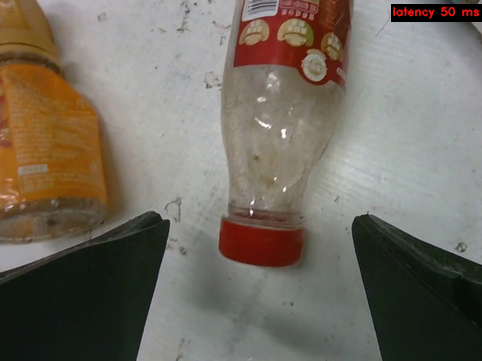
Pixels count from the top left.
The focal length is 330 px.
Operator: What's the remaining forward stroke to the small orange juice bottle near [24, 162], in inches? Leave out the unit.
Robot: 0.8
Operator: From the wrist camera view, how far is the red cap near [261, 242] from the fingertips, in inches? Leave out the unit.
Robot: 0.5
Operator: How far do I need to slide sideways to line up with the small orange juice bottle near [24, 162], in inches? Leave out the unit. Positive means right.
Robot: -4.2
